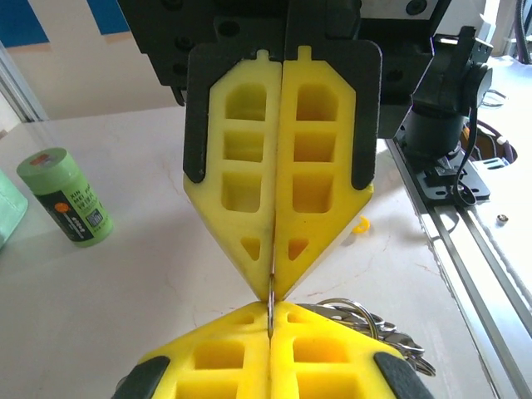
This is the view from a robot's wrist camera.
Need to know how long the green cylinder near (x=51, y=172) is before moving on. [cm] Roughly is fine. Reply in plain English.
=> Judging from the image, the green cylinder near (x=51, y=172) is about 11 cm long.
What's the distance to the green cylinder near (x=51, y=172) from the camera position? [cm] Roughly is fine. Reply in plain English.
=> The camera is separated from the green cylinder near (x=51, y=172) by 32 cm.
